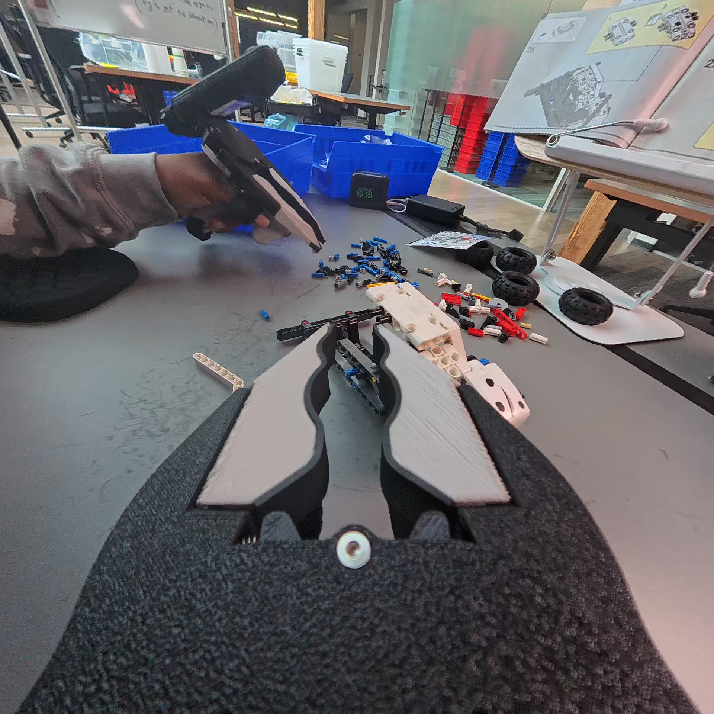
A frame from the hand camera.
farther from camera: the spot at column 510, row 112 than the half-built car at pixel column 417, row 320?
yep
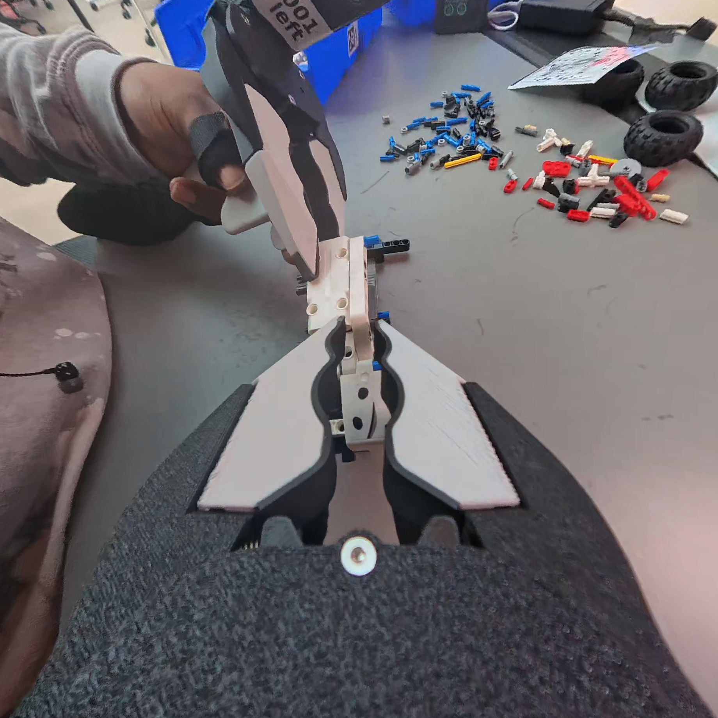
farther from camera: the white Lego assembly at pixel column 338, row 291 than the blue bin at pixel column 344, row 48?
nope
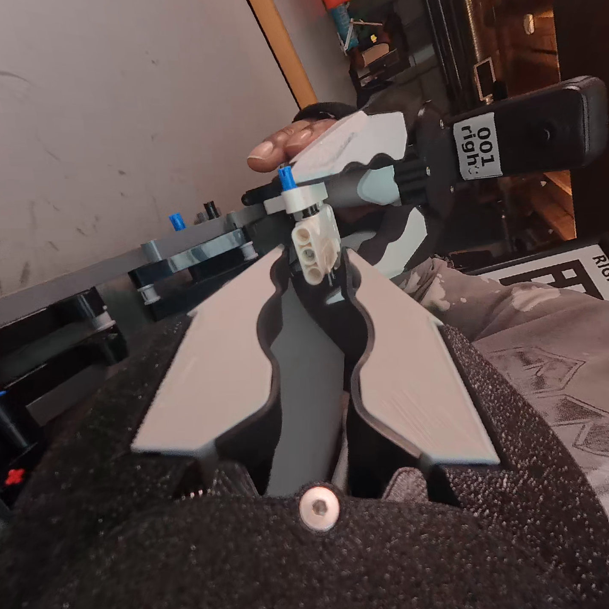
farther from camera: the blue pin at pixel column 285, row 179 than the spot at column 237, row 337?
yep
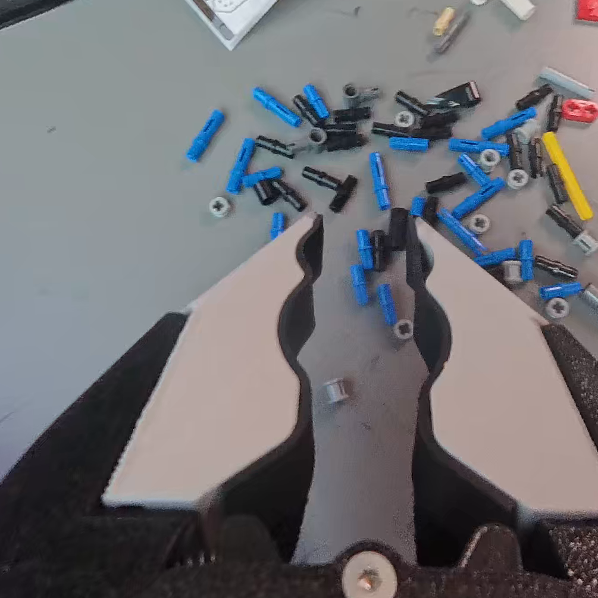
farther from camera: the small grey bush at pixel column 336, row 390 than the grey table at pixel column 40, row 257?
nope
